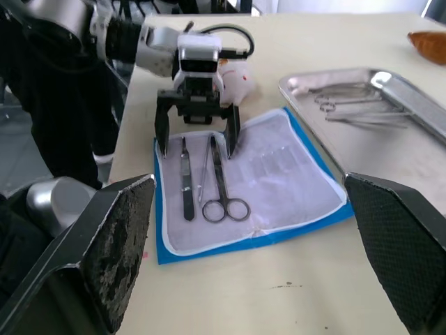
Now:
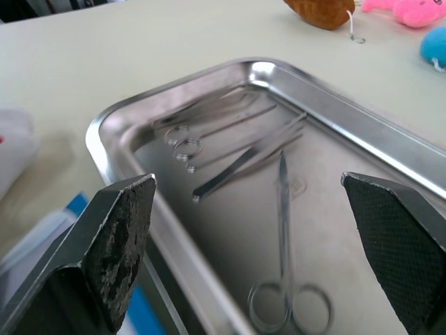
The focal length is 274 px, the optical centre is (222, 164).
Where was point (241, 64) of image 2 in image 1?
[368, 70]
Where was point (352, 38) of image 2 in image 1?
out of view
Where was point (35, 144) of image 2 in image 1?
[252, 81]
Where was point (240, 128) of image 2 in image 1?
[359, 106]
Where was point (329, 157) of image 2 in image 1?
[412, 132]
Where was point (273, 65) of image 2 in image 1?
[390, 76]
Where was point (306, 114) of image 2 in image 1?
[404, 109]
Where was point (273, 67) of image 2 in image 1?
[390, 77]
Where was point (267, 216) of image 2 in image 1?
[369, 144]
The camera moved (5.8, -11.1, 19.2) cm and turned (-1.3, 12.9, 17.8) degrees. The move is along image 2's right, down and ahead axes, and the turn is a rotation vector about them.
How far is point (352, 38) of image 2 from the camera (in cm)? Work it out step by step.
Same point in image 1: out of view, so can't triangulate
Depth by eye ≈ 39.5 cm
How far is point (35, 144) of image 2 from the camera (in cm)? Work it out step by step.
Same point in image 1: (252, 81)
Lens distortion: small
Without the rotation = (252, 81) rotated by (1.3, -12.9, -17.8) degrees = (163, 78)
Parallax in x = 163 − 35 = 128 px
Pixels from centre = 163 − 222 = -59 px
Depth = (focal length × move right − pixels from centre × move ahead) / parallax = (274 × 5.8 − (-59) × 19.2) / 128 = (1589.2 − (-1132.8)) / 128 = 2722 / 128 = 21.3 cm
